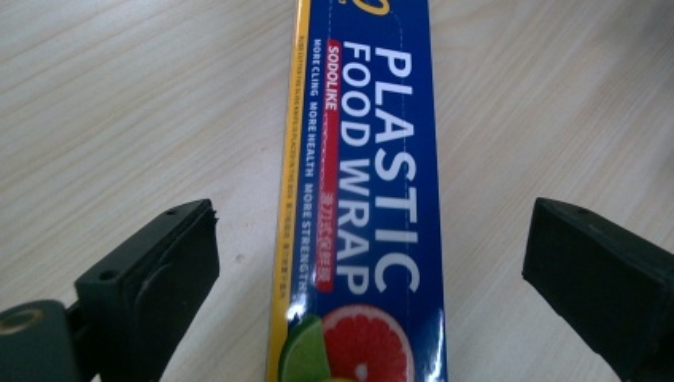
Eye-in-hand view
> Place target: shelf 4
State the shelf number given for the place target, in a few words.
Shelf 4
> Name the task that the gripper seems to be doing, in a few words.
Grasping a box of plastic wrap
> From this vantage point, how far off is point (294, 322), in centimetres? Return JSON.
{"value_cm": 9.2}
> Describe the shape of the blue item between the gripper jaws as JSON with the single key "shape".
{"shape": "long rectangular box"}
> What's the camera's distance to the wrap box located at (361, 182), in centimetres? Return JSON.
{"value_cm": 10.6}
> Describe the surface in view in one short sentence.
It is a pale surface with a wood-grain look.
